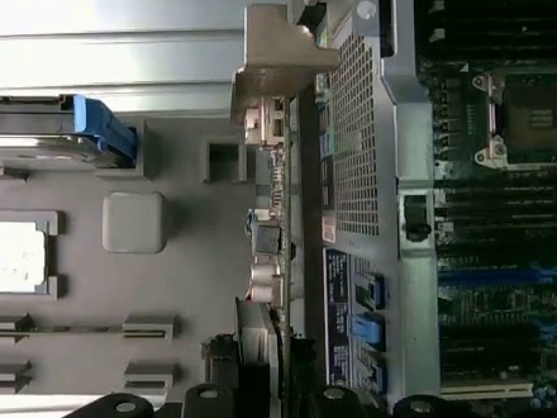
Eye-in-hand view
pixel (x=458, y=93) camera range: 37.2 cm
pixel (x=134, y=105) distance from viewpoint: 36.8 cm
pixel (x=532, y=336) distance to camera: 38.2 cm
camera depth of pixel (x=71, y=332): 34.2 cm
pixel (x=71, y=332) distance from pixel (x=553, y=303): 35.3 cm
distance between pixel (x=508, y=260) and pixel (x=532, y=336): 5.9 cm
pixel (x=553, y=303) depth: 38.5 cm
